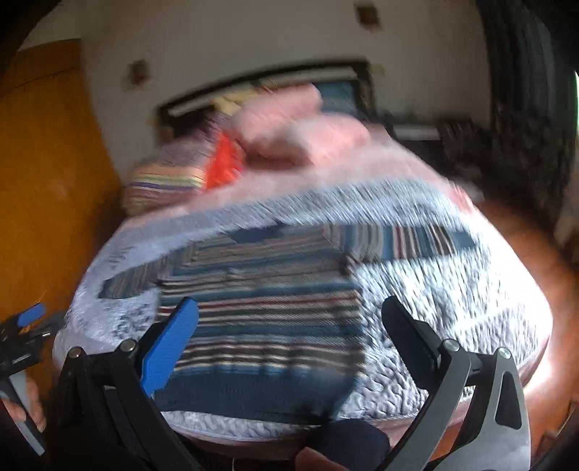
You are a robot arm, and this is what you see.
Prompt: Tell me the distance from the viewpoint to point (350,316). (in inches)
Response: 16 inches.

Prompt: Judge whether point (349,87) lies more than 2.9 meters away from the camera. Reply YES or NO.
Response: NO.

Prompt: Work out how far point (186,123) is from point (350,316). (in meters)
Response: 2.04 meters.

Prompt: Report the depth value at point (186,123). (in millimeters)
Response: 1670 millimeters.

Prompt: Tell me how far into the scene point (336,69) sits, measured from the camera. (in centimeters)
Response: 141 centimeters.

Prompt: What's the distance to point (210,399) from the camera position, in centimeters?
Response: 31 centimeters.

